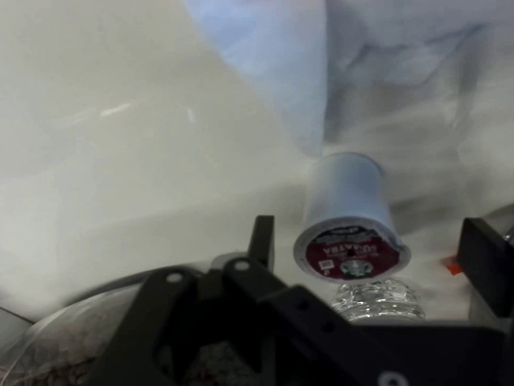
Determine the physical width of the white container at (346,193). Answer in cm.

About 4 cm across.

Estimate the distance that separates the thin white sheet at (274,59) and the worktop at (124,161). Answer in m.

They're about 0.10 m apart.

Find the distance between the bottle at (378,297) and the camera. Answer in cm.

Approximately 28 cm.

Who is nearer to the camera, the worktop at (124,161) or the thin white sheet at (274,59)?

The nearer one is the thin white sheet.

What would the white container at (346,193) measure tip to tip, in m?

Around 0.06 m, longest side.

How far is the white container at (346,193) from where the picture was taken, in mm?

The depth is 170 mm.

